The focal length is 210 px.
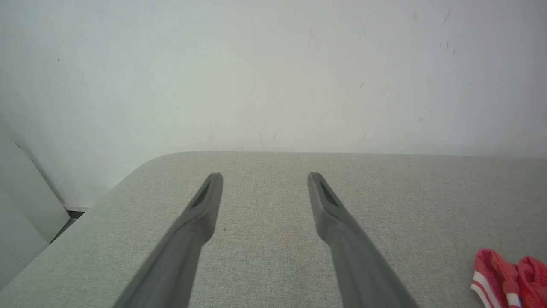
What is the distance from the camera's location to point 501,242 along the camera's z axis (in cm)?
21.2

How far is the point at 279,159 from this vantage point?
423mm

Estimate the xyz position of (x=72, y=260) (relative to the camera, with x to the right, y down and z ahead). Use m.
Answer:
(-0.238, 0.134, 0.238)

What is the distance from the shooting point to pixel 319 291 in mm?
188

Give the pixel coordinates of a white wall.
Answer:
[273,64]

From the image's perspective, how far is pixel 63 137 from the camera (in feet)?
2.208

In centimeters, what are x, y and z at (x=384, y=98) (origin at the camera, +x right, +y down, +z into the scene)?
(26.9, -11.9, 49.5)

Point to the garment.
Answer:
(508, 274)

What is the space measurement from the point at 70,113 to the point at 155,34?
0.404 m

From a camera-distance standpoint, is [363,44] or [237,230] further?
[363,44]

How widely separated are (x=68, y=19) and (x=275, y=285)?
0.717 meters

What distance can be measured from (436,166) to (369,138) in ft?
0.673

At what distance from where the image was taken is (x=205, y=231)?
8.1cm

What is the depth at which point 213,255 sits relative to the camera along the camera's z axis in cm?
22.5

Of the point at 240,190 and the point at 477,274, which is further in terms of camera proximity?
the point at 240,190

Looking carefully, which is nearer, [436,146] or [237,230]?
[237,230]

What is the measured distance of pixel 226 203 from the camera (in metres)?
0.304

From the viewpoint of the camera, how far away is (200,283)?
201mm

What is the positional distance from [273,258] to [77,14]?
0.678m
